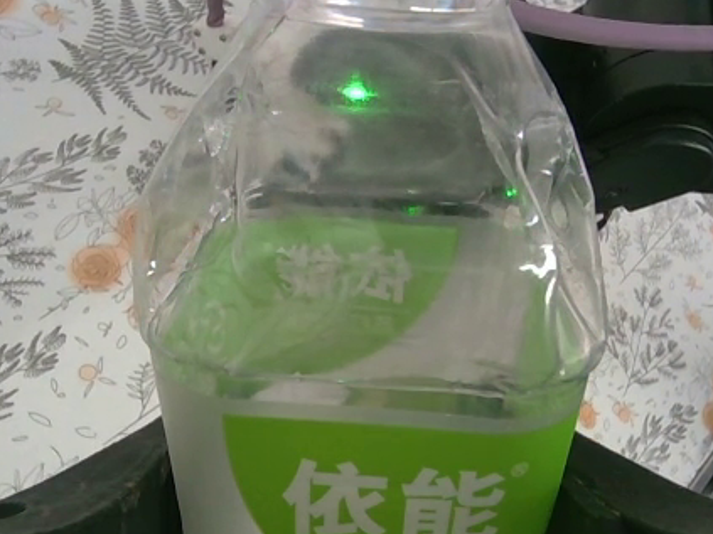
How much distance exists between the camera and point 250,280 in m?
0.073

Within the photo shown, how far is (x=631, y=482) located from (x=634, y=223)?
0.580 metres

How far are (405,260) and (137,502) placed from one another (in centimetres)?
4.6

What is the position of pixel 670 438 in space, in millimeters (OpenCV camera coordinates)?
(256, 141, 529)

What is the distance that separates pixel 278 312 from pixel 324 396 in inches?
0.41

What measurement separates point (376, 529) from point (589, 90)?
0.200 meters

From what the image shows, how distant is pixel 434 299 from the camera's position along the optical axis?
71 millimetres

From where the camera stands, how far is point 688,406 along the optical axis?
0.551m

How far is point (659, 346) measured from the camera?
1.854 ft

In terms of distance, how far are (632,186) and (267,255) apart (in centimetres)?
20.0

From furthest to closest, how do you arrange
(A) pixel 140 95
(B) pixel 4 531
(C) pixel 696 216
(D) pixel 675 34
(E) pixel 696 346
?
(C) pixel 696 216 > (E) pixel 696 346 > (A) pixel 140 95 > (D) pixel 675 34 > (B) pixel 4 531

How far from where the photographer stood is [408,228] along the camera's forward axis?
0.241 ft

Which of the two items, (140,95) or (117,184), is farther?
(140,95)

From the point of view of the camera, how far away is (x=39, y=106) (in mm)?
422

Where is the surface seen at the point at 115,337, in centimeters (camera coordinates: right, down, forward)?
(-14.1, 4.2, 38.5)

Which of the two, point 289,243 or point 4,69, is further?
point 4,69

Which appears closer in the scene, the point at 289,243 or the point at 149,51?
the point at 289,243

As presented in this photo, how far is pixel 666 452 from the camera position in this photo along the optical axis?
20.55 inches

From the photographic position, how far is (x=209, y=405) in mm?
74

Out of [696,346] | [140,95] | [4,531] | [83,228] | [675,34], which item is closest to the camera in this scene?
[4,531]

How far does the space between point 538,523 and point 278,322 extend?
44 mm

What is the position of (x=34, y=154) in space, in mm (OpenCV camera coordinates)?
(-198, -69, 408)

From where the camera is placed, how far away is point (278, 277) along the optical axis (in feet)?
0.237
